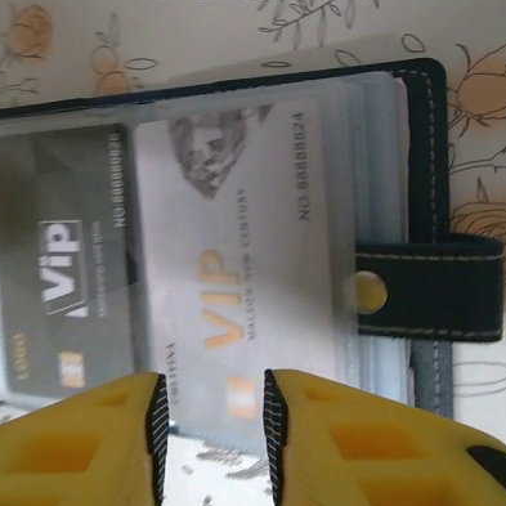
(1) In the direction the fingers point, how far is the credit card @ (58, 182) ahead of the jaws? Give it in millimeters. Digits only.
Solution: 73
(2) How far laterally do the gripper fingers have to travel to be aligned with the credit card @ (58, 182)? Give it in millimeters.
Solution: left: 47
